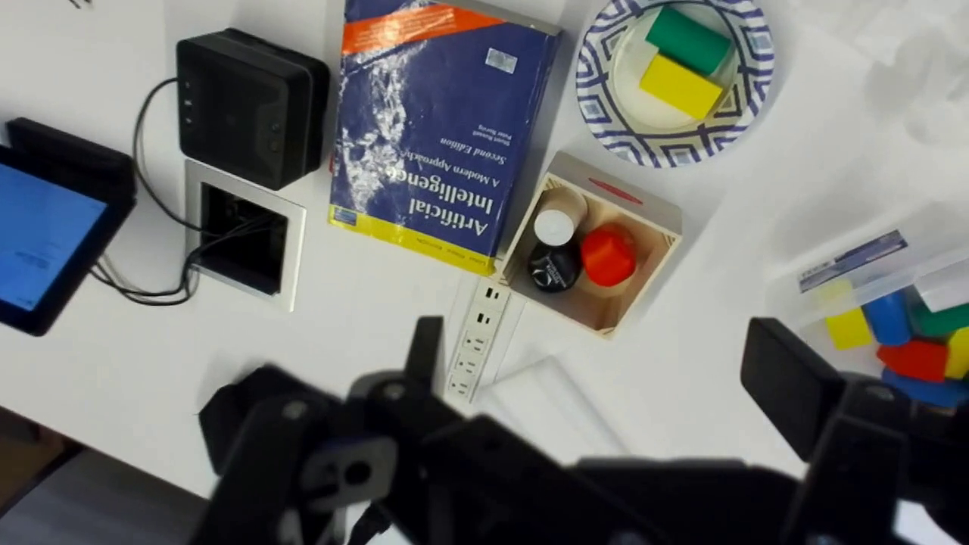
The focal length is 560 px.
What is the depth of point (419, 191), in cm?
54.3
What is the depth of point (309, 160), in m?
0.59
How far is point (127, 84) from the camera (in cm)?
63.4
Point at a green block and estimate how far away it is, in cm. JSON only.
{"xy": [690, 40], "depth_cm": 44.1}
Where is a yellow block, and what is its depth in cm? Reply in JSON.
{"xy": [680, 85], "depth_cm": 45.5}
